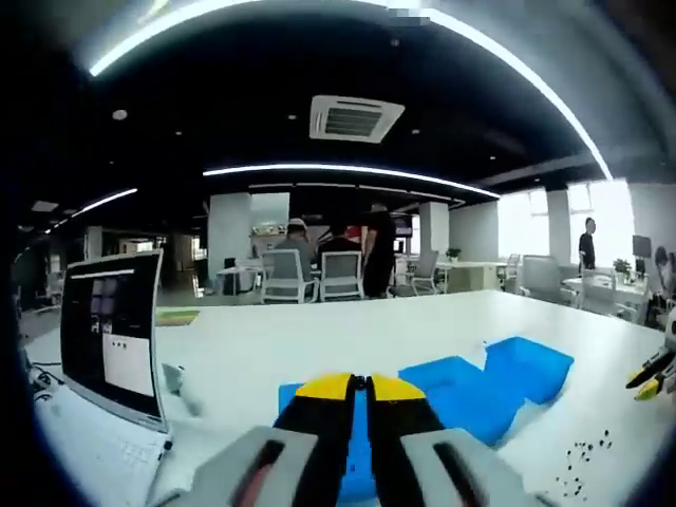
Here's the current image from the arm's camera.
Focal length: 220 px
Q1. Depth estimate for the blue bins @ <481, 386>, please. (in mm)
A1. Somewhere near 277 millimetres.

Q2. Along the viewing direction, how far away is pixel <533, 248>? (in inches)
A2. 146 inches or so.

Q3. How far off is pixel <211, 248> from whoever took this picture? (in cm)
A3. Close to 416 centimetres.

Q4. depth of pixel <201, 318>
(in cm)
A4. The depth is 69 centimetres.

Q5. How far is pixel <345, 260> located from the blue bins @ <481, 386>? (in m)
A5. Around 2.24 metres.

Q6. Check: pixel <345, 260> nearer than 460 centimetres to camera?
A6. Yes

